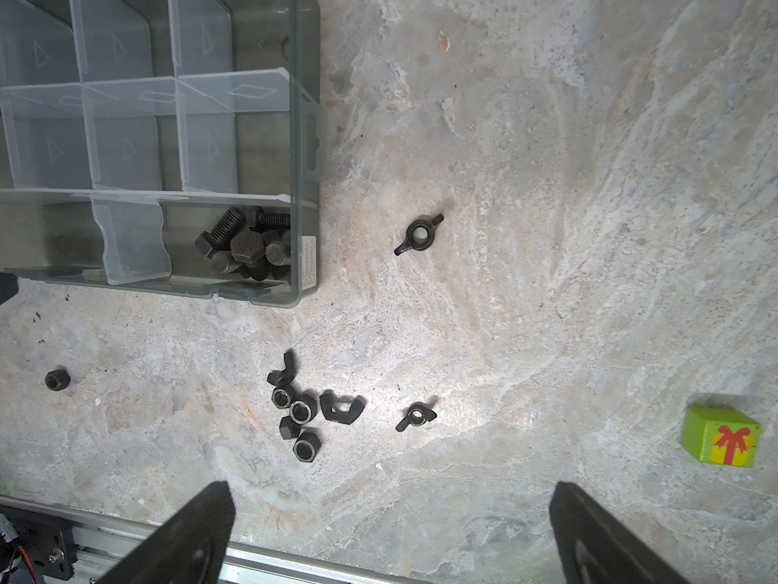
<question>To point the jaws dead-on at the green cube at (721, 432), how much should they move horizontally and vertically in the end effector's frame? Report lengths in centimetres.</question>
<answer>right 20.9 centimetres, down 7.1 centimetres</answer>
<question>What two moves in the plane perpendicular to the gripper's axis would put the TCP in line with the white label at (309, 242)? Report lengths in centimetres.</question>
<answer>left 6.3 centimetres, up 2.1 centimetres</answer>
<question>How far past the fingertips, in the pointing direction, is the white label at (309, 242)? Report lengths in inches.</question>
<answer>approx. 6.8 inches</answer>
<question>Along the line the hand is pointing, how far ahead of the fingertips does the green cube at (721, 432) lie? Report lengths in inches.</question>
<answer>approx. 3.6 inches</answer>
